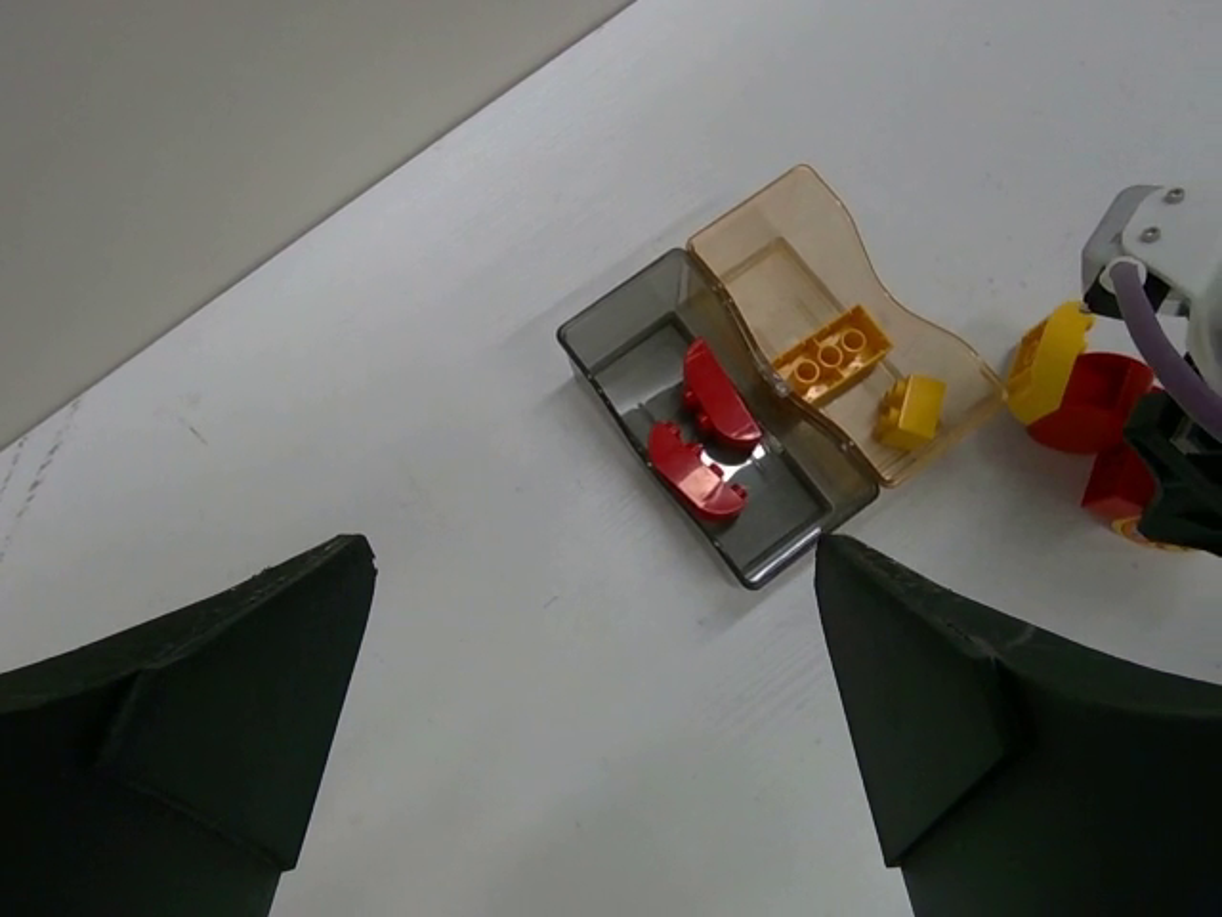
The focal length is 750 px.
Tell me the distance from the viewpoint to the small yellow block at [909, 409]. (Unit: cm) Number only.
38.7

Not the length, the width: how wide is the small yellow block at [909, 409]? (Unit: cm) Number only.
3.1

